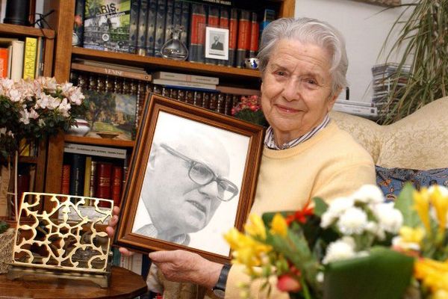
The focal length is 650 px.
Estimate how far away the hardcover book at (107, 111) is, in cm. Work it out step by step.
Endpoints: (85, 116), (136, 116)
Real size ≈ 22.3 cm
Size in the image = 136 − 85 = 51 px
Distance from the camera = focal length × real size ÷ size in the image = 650 × 22.3 ÷ 51 = 284.2 cm
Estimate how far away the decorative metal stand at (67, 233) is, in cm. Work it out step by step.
Endpoints: (14, 233), (110, 243)
Real size ≈ 28.1 cm
Size in the image = √((110 − 14)² + (243 − 233)²) = 97 px
Distance from the camera = focal length × real size ÷ size in the image = 650 × 28.1 ÷ 97 = 188.3 cm
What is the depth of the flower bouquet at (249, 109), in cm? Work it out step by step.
Endpoints: (231, 113), (263, 113)
Real size ≈ 13.3 cm
Size in the image = 263 − 231 = 32 px
Distance from the camera = focal length × real size ÷ size in the image = 650 × 13.3 ÷ 32 = 270.2 cm
